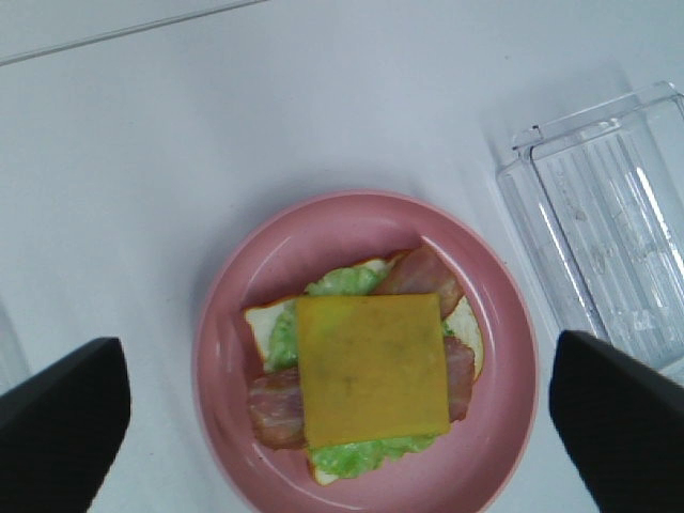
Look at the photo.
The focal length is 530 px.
How far away does the spot at pixel <288, 423> sit from the point where this was shot? [meters]
0.290 metres, roughly.

What's the distance from my viewpoint to the spot at pixel <658, 294>? [meters]
Looks like 0.392 metres.

What distance separates the spot at pixel <352, 329> from the camera? [meters]
The spot at pixel <352, 329> sits about 0.296 metres away.

